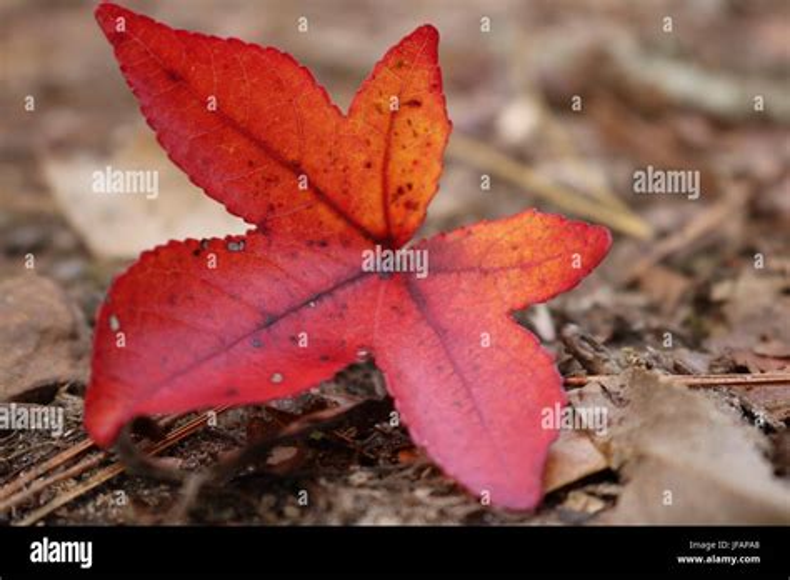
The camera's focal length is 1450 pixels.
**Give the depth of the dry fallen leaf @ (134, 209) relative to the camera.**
Somewhere near 37.4 cm.

